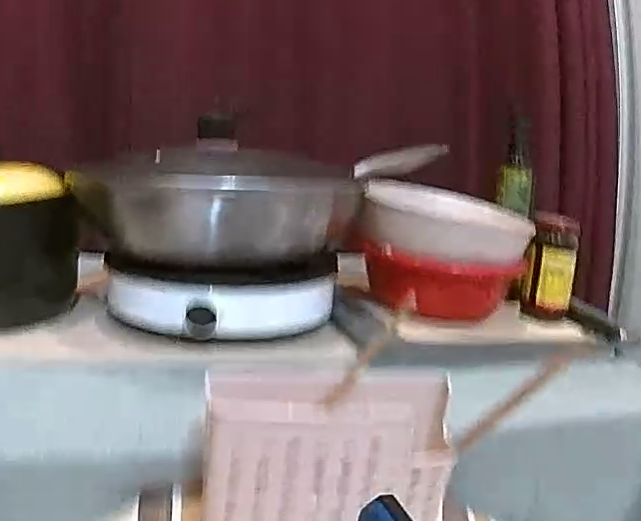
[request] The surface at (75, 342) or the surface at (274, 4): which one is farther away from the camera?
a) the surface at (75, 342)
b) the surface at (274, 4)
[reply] b
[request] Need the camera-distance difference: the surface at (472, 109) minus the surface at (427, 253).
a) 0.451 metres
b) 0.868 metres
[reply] a
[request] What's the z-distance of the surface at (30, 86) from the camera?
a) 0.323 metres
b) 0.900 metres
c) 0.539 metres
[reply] b
